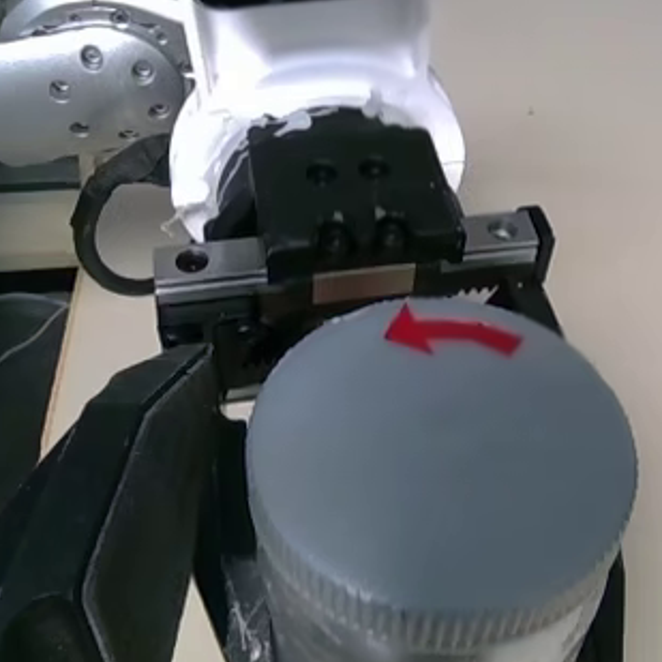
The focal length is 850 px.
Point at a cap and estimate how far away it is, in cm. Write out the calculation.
Location: (438, 455)
Opposite edges: (249, 475), (635, 475)
Span in the image = 635 − 249 = 386 px
Real span ≈ 4.8 cm
Distance from the camera = focal length × real span ÷ span in the image = 850 × 4.8 ÷ 386 = 10.6 cm
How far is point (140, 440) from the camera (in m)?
0.096
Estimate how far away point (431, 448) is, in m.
0.108
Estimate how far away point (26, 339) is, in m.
1.184
